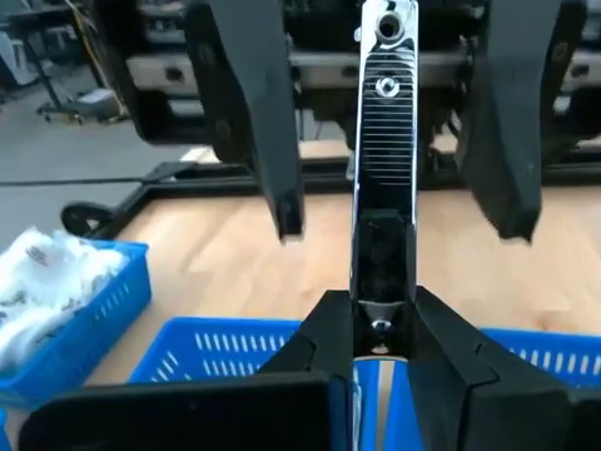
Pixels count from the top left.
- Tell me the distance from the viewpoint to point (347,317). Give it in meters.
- ~0.083m
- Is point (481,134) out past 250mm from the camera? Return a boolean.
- false
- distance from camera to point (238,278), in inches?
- ~16.3in
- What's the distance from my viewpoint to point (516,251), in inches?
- ~14.6in
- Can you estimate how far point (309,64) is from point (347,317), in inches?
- ~3.6in
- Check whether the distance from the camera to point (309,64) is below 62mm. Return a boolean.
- false
